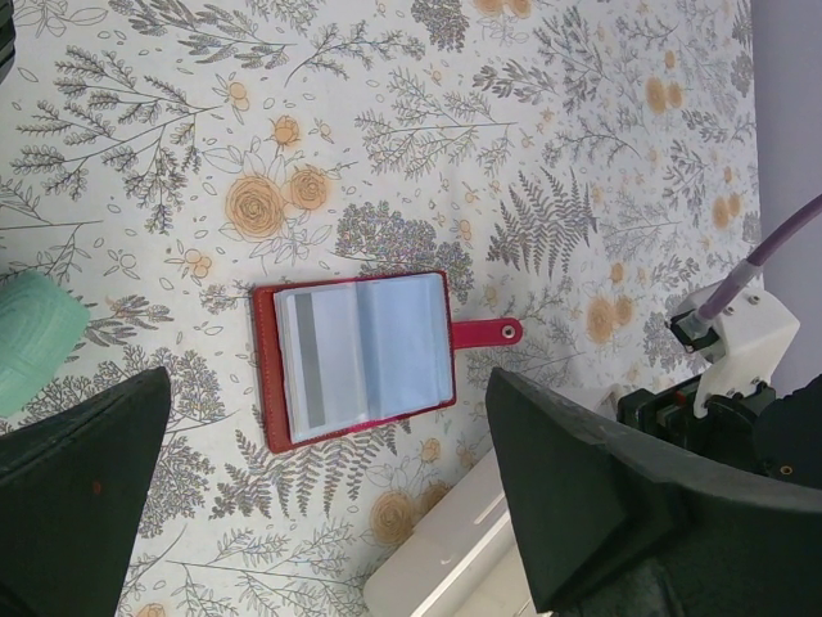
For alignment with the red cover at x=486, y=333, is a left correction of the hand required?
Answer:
No
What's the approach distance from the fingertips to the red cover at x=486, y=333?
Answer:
181 mm
